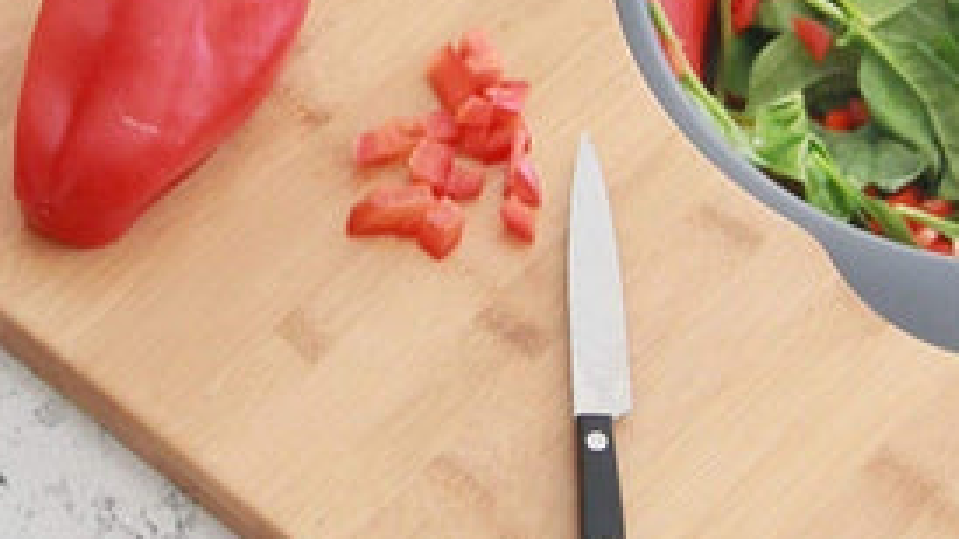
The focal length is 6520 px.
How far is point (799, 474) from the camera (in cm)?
204.8
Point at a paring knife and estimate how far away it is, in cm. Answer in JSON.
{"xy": [600, 439], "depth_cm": 203.5}
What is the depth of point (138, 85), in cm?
206.0
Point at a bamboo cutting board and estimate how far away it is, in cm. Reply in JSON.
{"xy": [743, 327], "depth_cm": 208.1}
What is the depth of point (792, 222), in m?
2.119
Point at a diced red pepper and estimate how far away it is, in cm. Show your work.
Pixel: (453, 155)
Edges: (404, 236), (505, 68)
Size in pixels = sqrt((505 - 404)^2 + (236 - 68)^2) = 196 px
Actual size: about 6.4 cm
Distance from the camera = focal length * actual size / size in pixels = 6520 * 6.4 / 196 = 212.9 cm
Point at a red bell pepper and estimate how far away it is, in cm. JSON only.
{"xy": [152, 33], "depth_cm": 207.3}
